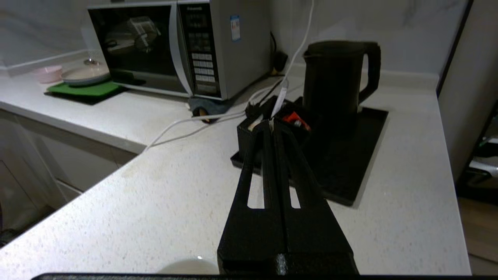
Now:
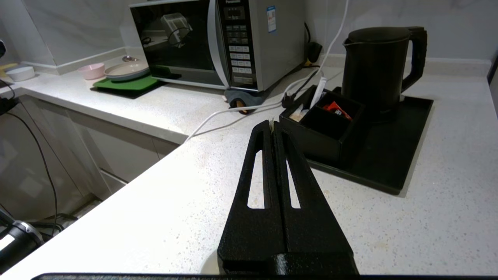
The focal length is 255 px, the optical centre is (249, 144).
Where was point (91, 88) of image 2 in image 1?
[45, 93]
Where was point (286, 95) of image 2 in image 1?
[250, 104]
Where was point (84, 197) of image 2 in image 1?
[39, 209]
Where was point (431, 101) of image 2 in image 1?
[386, 112]
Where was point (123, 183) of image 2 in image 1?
[79, 193]
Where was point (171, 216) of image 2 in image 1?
[120, 234]
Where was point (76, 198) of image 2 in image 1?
[29, 211]
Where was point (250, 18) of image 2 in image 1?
[212, 26]
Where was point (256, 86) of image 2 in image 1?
[219, 95]
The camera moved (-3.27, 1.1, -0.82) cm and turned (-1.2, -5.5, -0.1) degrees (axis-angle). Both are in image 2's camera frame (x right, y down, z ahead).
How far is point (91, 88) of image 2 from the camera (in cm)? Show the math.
Match in image 1: (45, 93)
Lens distortion: small
Without the rotation = (45, 93) rotated by (1.2, 5.5, 0.1) degrees = (82, 91)
Shift in x = 82 - 91 = -9 px, too small to triangulate
Depth: about 101.8 cm
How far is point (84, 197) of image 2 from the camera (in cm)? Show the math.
Match in image 1: (39, 209)
Lens distortion: small
Without the rotation = (39, 209) rotated by (1.2, 5.5, 0.1) degrees = (78, 199)
Shift in x = 78 - 84 = -6 px, too small to triangulate
Depth: about 156.8 cm
